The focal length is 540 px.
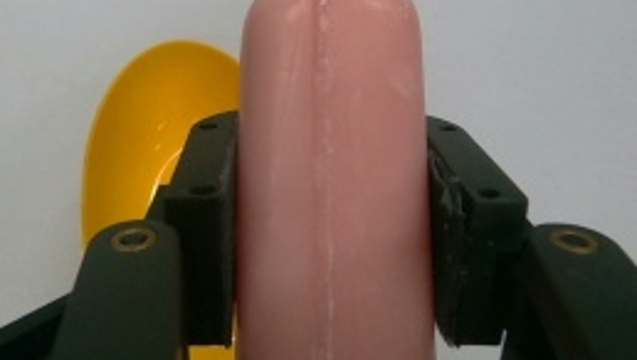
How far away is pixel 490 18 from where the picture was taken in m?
0.262

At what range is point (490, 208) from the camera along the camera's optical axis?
7.5 centimetres

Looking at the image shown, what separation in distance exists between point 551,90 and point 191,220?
0.219 metres

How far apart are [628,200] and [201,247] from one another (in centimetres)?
21.4

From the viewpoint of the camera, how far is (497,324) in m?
0.081

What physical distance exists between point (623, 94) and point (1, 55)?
11.32 inches

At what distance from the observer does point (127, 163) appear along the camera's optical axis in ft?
0.591

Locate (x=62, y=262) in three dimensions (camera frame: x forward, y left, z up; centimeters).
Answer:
(21.0, 10.3, -3.3)

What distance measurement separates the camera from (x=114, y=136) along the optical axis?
175 millimetres

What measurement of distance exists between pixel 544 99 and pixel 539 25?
0.133ft

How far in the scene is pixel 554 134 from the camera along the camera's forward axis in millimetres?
242

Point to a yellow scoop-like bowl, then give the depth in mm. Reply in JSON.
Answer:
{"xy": [146, 126], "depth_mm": 185}

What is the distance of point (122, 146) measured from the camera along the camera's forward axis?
17.8cm

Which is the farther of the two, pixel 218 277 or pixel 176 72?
pixel 176 72

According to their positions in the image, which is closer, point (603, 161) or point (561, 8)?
point (603, 161)

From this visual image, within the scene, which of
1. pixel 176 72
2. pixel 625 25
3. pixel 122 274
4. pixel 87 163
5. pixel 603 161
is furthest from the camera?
pixel 625 25

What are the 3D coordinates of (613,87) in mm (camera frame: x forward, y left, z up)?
(252, -135, 43)

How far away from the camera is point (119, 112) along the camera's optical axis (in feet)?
0.578
